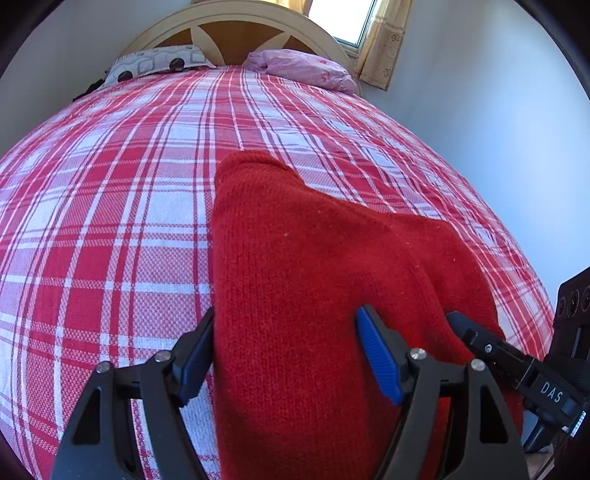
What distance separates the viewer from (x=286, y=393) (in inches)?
2.88

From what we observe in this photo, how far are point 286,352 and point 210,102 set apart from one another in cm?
49.5

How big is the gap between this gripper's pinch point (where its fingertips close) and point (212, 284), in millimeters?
51

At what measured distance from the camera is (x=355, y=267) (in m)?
0.123

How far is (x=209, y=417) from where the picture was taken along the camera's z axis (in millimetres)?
86

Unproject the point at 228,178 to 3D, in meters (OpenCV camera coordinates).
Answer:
(-0.041, -0.050, 0.145)

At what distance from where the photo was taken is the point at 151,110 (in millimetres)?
316

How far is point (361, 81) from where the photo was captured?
4.160ft

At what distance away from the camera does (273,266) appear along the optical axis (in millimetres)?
103

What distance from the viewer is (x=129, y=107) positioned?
0.334m

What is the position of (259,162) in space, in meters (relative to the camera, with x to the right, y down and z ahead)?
(-0.022, -0.067, 0.160)

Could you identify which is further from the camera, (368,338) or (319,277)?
(319,277)

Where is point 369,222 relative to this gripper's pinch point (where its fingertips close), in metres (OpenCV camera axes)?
(0.059, -0.056, 0.024)

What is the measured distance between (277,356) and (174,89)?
696mm

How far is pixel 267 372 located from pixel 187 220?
0.442 feet

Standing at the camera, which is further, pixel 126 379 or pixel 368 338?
pixel 368 338

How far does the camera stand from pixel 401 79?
126.5 cm

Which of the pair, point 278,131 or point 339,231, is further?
point 278,131

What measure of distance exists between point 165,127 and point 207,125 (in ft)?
0.217

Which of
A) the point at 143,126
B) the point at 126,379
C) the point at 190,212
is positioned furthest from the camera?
the point at 143,126

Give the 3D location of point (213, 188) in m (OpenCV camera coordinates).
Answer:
(-0.071, -0.060, 0.199)

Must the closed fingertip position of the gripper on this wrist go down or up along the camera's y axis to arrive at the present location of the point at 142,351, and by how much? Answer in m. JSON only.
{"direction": "down", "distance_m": 0.021}

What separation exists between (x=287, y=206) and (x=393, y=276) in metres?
0.075

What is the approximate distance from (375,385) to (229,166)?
16.5cm

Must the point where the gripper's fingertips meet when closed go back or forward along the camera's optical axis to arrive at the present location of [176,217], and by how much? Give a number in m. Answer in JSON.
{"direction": "forward", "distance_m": 0.034}

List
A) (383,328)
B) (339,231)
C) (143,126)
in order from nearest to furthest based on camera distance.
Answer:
(383,328), (339,231), (143,126)

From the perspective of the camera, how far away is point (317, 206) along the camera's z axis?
0.138m
